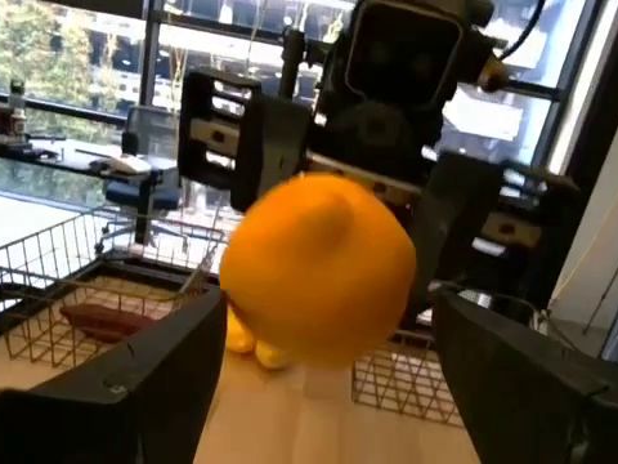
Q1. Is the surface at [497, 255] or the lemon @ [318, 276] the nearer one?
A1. the lemon @ [318, 276]

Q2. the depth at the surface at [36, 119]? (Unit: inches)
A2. ~126 inches

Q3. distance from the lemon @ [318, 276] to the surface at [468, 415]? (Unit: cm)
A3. ~4 centimetres

